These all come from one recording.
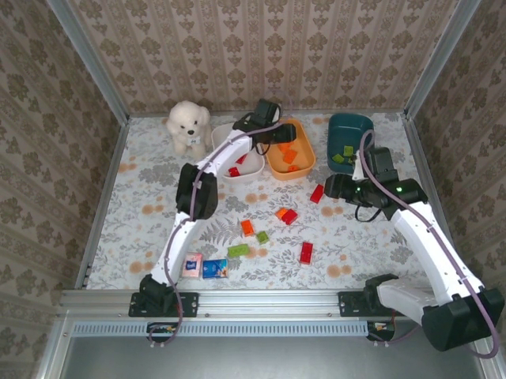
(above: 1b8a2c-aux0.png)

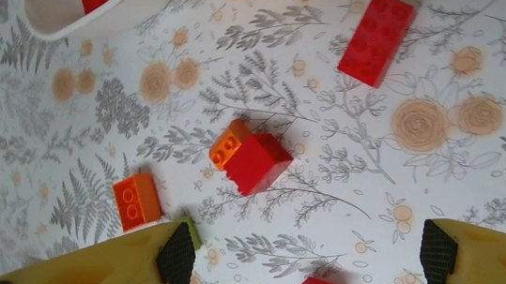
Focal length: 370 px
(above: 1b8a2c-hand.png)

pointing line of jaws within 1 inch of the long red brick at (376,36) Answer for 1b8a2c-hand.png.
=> Nope.
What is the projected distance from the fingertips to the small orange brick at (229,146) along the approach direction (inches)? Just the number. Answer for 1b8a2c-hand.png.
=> 7.2
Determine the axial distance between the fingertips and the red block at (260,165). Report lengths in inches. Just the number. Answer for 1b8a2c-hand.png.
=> 6.5
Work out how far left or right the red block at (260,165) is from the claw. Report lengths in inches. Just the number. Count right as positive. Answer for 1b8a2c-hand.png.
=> -1.3
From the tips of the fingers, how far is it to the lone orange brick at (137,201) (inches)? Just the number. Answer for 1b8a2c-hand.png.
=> 12.2
